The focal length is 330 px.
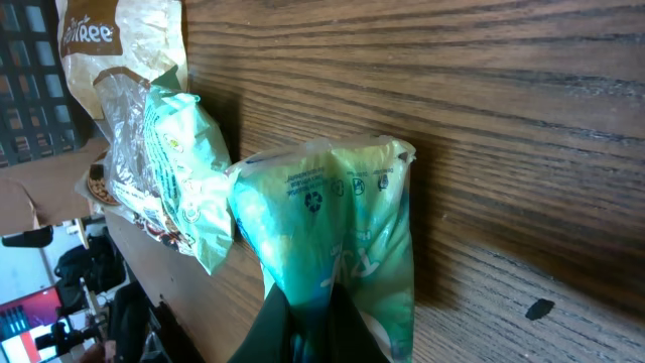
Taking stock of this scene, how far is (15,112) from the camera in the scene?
373mm

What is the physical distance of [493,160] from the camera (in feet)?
0.29

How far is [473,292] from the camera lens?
0.10m

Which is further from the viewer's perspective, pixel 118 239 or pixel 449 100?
pixel 118 239

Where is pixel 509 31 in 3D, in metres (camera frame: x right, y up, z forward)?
(0.047, 0.036, 0.079)

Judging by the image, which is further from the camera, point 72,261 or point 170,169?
point 72,261

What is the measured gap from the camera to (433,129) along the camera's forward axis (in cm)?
10.0

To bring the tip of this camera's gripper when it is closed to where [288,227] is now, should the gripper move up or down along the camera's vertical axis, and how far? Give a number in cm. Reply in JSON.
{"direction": "up", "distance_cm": 2.4}

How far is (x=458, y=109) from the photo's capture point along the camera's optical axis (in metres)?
0.09

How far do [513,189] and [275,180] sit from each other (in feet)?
0.21

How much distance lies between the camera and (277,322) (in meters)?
0.07

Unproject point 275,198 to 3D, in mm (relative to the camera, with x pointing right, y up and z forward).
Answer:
(-10, -4, 76)

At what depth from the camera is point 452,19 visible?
8.8 cm

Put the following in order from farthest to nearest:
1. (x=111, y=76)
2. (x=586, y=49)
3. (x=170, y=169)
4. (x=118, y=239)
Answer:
(x=118, y=239) → (x=111, y=76) → (x=170, y=169) → (x=586, y=49)

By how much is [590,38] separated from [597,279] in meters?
0.06

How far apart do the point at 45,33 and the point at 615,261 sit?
522mm

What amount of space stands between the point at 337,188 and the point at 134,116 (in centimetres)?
21.1

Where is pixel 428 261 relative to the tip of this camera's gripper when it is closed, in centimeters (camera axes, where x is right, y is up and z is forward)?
(3.8, 0.7, 1.8)

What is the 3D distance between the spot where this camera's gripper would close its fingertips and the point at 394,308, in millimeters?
24

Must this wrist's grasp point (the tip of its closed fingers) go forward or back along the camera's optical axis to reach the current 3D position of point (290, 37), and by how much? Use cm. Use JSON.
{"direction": "forward", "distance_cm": 4.3}

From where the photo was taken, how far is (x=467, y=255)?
0.333 ft

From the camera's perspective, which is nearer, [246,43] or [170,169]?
[246,43]

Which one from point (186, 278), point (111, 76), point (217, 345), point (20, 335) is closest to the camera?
point (111, 76)

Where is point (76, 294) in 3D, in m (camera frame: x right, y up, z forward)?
(-1.704, -0.805, 2.264)

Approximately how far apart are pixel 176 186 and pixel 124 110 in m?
0.08

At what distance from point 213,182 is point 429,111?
0.14 m

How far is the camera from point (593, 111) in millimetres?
71
